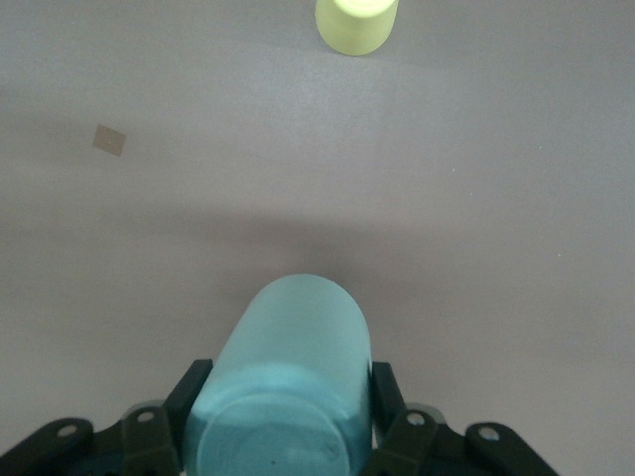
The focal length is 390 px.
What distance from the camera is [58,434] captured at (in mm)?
100

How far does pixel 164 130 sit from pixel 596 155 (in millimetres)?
445

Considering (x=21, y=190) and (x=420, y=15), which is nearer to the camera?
(x=420, y=15)

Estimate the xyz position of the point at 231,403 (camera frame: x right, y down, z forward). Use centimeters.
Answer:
(-2.7, 4.9, 11.5)

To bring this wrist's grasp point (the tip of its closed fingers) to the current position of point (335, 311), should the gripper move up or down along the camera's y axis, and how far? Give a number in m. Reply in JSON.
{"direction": "up", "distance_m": 0.028}

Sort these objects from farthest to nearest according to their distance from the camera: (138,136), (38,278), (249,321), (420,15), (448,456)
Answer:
(38,278) → (138,136) → (420,15) → (249,321) → (448,456)

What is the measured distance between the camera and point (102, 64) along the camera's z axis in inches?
14.71

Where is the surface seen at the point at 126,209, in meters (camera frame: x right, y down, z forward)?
(-0.206, -0.032, 0.406)

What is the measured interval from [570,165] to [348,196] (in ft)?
0.762

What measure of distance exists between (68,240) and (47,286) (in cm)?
6.2

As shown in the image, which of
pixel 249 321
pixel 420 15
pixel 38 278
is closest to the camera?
pixel 249 321

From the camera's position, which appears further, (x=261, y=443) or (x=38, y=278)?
(x=38, y=278)

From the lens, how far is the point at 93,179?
1.310ft

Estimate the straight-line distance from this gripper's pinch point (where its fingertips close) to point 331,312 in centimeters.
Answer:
3.2

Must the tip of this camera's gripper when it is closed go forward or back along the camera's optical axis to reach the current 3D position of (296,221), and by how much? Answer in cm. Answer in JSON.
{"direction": "forward", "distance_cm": 24.6}

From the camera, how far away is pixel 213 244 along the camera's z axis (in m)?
0.415

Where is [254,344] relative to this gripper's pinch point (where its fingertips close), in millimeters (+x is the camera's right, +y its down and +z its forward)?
(-12, -23, -28)

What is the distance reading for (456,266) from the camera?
421 mm

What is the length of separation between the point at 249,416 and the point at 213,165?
322 millimetres

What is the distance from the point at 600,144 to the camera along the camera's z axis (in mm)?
391

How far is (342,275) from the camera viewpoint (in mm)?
423

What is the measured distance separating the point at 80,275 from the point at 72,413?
179 millimetres

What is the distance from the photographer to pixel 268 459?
115mm

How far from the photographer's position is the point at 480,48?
371mm

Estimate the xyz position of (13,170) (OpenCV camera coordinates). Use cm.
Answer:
(-32.0, -7.3, 39.7)

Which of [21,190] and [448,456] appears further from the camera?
[21,190]

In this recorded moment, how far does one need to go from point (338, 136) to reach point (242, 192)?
0.115 metres
